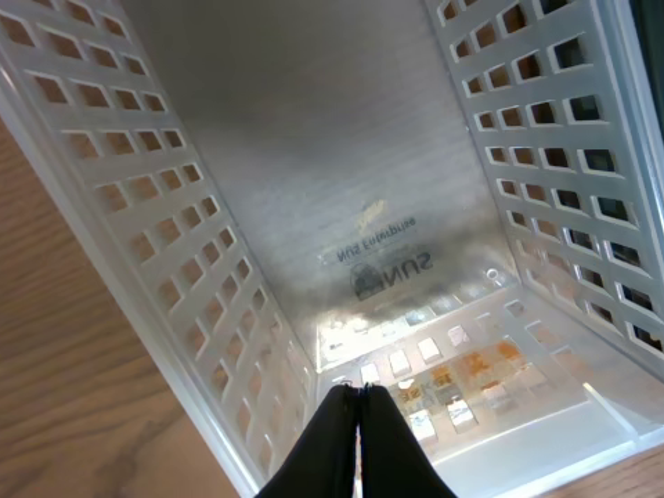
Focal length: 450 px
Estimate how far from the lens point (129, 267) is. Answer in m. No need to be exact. around 0.11 meters
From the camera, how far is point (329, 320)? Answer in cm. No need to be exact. around 20 centimeters
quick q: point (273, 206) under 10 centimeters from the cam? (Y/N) N
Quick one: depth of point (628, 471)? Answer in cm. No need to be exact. around 23 centimeters
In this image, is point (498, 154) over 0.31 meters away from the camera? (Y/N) N
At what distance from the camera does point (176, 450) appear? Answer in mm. around 215 millimeters
